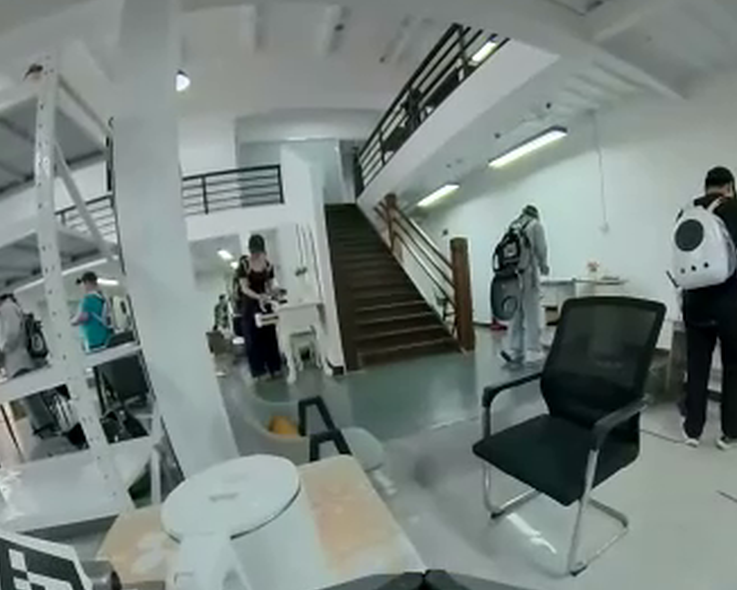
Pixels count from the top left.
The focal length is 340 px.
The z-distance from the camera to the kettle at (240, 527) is 215 mm.
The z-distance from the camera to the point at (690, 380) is 1480 mm.
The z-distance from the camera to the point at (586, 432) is 1091 mm.
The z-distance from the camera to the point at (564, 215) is 3632 mm.
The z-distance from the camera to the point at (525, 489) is 1380 mm.
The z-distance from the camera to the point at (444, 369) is 3030 mm.
